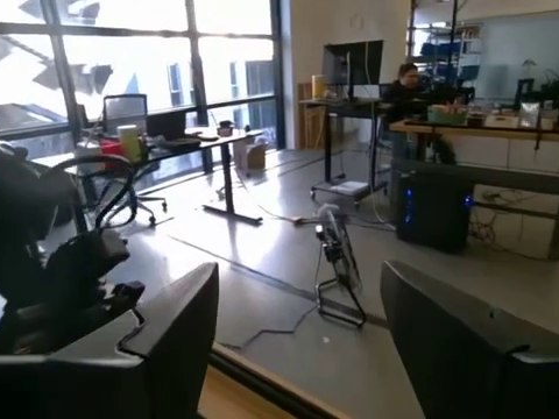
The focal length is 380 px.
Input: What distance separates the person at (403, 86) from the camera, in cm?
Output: Around 360.0 cm.
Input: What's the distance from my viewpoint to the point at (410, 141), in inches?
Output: Around 128.2 in.
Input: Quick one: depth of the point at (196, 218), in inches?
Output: Around 137.9 in.
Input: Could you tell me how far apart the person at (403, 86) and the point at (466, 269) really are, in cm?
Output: Around 191.2 cm.
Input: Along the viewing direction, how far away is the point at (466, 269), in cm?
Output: Around 249.6 cm.
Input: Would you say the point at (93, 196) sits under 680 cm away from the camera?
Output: Yes.
